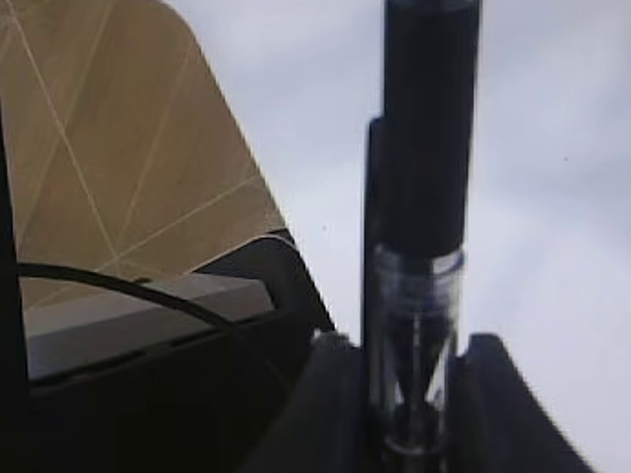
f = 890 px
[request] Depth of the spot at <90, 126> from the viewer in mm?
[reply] 1413mm.
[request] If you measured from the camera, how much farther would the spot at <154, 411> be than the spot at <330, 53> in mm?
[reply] 303mm.
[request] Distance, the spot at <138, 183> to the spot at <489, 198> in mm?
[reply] 1056mm.
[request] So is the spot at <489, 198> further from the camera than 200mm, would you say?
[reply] Yes.
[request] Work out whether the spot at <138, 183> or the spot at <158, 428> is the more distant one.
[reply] The spot at <138, 183>.
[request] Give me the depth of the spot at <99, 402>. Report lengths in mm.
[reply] 666mm.
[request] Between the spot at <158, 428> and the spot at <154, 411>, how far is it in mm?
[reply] 16mm.
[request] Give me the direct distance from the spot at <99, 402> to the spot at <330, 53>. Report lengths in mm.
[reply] 364mm.
